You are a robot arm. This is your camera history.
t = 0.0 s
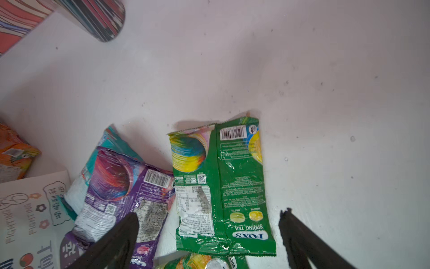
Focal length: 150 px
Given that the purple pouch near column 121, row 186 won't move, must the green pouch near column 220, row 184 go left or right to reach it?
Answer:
left
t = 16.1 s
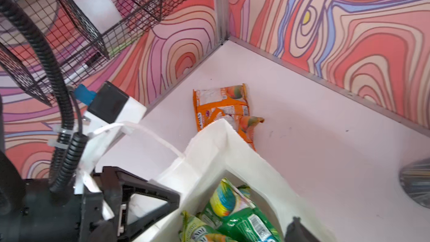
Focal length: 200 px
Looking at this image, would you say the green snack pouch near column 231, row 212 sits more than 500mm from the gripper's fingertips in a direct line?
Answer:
no
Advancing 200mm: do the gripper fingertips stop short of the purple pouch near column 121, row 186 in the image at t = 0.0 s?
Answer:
no
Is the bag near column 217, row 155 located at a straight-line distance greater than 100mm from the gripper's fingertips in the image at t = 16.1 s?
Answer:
yes
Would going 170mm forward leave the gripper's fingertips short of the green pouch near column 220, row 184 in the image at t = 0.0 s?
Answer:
no
